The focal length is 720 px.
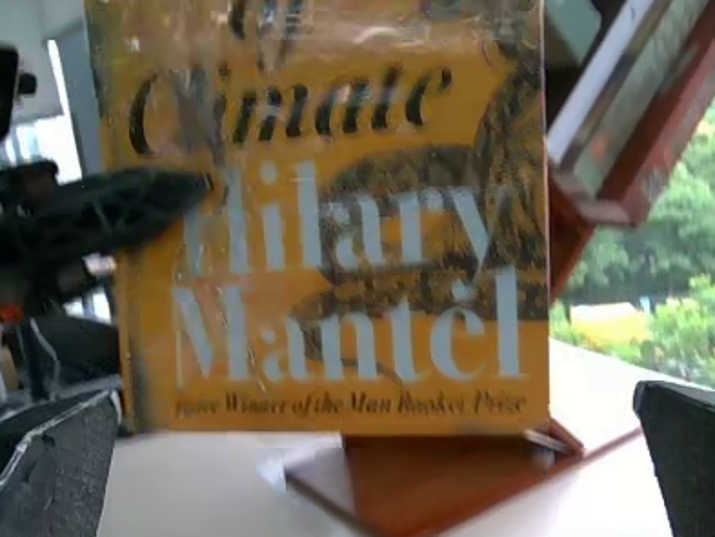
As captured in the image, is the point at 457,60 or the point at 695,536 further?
the point at 457,60

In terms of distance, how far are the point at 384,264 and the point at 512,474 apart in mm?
323

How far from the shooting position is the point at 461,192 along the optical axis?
25.5 cm

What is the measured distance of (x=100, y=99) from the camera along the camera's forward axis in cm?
27.3

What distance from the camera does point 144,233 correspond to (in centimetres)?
26.9

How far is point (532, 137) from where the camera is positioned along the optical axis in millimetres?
251

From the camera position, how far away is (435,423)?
0.259 metres

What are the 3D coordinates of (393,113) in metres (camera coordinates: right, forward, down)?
(0.012, 0.257, -0.053)

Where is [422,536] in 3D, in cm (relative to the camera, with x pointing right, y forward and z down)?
(4.3, 46.1, 17.5)

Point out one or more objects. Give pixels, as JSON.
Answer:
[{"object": "bookshelf", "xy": [606, 97]}]

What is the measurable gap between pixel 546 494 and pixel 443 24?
0.381 meters

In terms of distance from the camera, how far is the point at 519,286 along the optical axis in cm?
25.3

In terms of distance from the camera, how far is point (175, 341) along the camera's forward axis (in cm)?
27.3

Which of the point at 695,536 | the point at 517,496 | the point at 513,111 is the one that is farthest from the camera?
the point at 517,496

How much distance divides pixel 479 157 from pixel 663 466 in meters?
0.169

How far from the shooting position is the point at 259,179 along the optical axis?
26.7 centimetres

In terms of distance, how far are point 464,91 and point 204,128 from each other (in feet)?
0.311

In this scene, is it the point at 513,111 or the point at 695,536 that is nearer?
the point at 695,536
